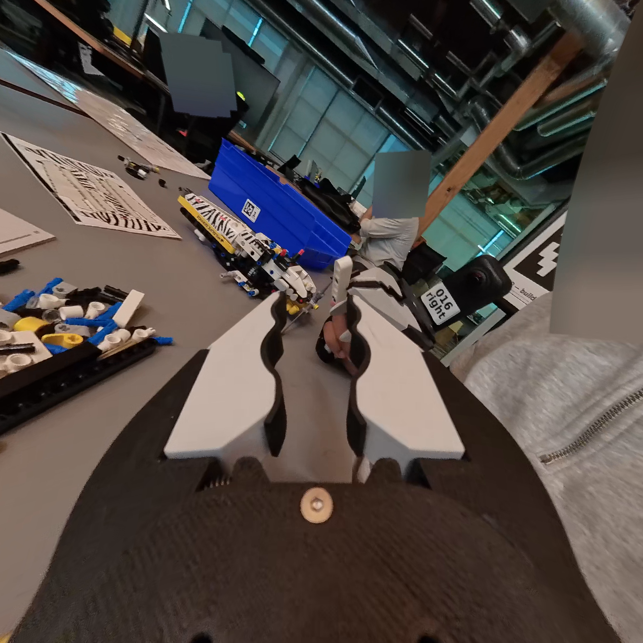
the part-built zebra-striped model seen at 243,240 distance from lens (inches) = 12
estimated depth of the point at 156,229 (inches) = 12
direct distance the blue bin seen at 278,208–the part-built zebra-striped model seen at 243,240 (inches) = 9
